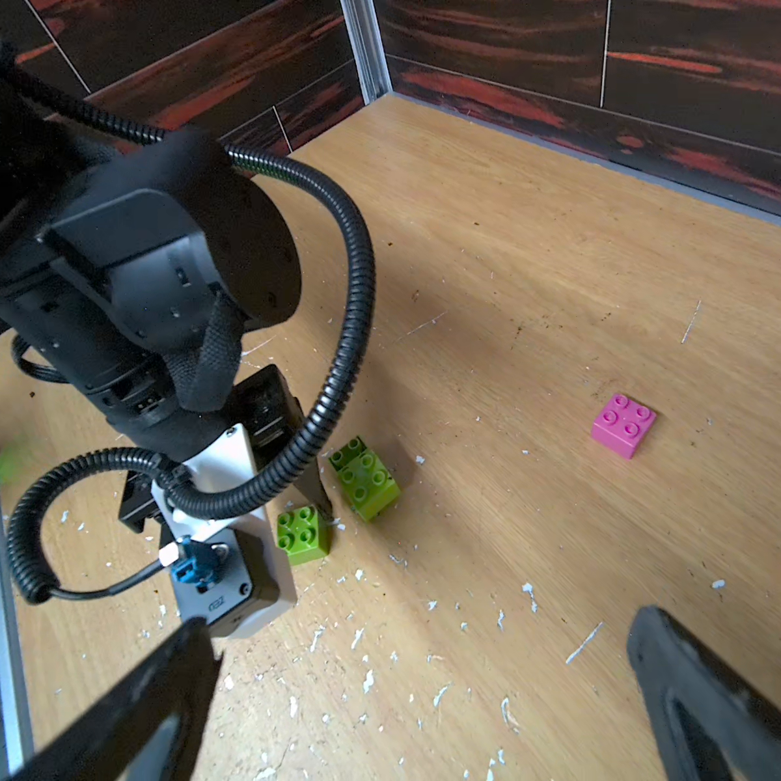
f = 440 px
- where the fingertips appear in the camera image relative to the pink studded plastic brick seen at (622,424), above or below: below
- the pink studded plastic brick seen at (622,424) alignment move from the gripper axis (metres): right 0.147 and down 0.073
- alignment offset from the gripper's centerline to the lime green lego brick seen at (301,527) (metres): left 0.083 and down 0.141
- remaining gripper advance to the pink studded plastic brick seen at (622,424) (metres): 0.205
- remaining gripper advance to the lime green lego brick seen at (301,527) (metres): 0.180
